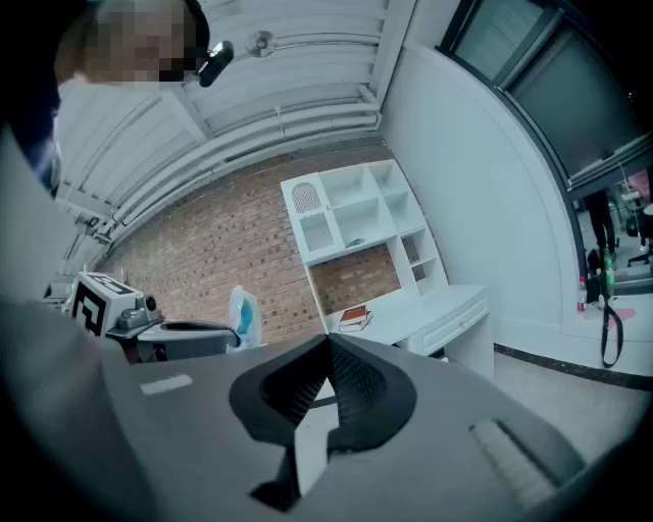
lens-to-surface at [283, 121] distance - 1.05 m
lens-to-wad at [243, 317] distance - 0.14 m
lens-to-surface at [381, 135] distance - 1.54 m
